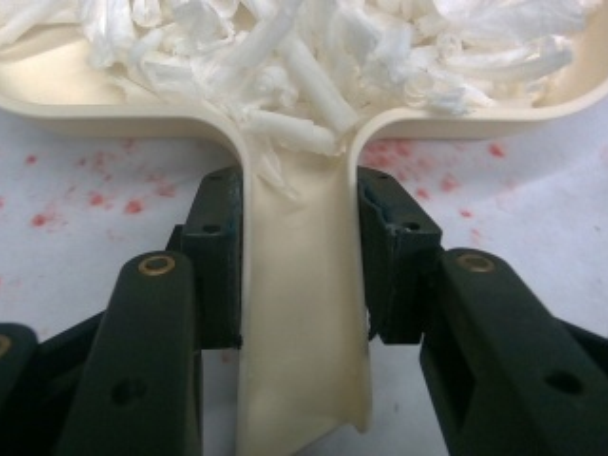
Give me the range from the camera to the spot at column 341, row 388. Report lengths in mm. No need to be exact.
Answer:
91
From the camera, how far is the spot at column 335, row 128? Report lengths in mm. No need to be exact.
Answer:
97
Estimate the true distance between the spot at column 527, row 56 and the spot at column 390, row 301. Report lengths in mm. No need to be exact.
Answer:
70
